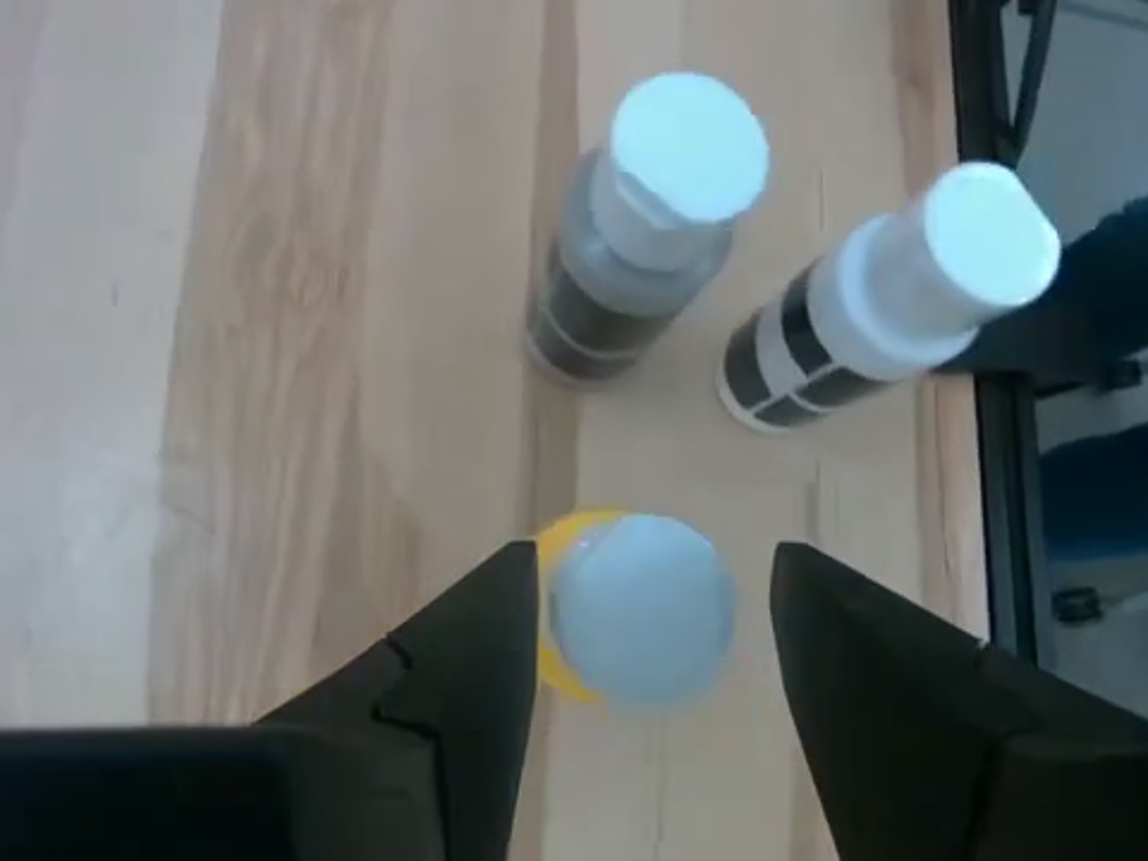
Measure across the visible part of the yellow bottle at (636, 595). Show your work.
Actual size ~ 2.6 cm
Opposite edges: (636, 515), (636, 706)
Apparent size = 706 - 515 = 191 px
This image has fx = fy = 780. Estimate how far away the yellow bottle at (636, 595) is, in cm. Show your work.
Depth = focal length * actual size / apparent size = 780 * 2.6 / 191 = 10.6 cm
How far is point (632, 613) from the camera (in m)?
0.106
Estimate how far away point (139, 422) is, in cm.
19.2
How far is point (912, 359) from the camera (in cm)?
15.8
